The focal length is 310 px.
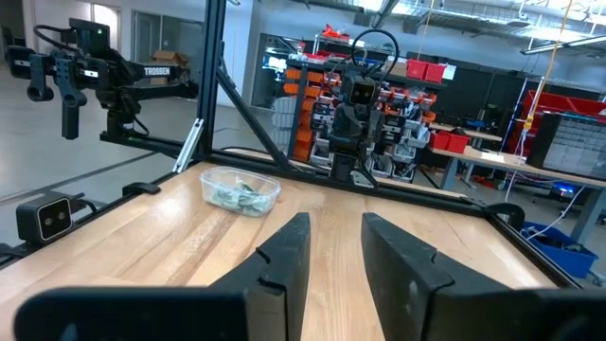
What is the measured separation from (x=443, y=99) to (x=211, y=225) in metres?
4.565

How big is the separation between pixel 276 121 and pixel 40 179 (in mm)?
1834

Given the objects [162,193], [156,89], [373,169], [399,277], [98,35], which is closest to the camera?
[399,277]

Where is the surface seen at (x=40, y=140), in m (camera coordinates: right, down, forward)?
(-2.493, -0.301, 2.851)

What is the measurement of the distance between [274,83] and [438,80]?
121.95 inches

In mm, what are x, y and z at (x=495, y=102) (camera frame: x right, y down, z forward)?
(2722, -996, 4327)

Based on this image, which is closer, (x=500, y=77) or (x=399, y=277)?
(x=399, y=277)

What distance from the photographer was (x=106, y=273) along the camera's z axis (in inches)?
13.40

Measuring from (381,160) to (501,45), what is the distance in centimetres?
350.2

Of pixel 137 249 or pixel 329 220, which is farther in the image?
pixel 329 220

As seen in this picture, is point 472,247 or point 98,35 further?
point 98,35

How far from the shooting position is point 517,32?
167.42 inches

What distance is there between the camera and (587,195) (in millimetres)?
2491

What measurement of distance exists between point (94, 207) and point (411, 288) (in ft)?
1.700

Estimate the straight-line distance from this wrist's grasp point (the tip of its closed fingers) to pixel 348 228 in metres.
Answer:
0.463

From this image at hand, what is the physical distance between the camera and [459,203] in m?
0.759

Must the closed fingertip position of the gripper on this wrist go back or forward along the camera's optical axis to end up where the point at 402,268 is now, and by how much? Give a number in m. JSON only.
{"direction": "back", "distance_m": 0.038}

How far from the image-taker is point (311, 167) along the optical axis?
833 millimetres

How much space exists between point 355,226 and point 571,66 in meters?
5.440

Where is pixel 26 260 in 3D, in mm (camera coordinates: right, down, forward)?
(-310, 98, 338)

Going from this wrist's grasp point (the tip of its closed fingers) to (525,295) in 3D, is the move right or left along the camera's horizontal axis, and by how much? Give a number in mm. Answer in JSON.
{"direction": "right", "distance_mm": 16}

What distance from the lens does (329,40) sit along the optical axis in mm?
3826

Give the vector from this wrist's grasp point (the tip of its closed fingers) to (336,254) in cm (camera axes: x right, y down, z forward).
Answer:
(3.8, 10.6, 35.6)

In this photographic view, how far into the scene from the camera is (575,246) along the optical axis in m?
2.346

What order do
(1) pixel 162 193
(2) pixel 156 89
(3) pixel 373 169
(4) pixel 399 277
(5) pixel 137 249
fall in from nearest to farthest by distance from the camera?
1. (4) pixel 399 277
2. (5) pixel 137 249
3. (1) pixel 162 193
4. (2) pixel 156 89
5. (3) pixel 373 169

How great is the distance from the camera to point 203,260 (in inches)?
15.46

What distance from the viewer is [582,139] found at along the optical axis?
6.843ft
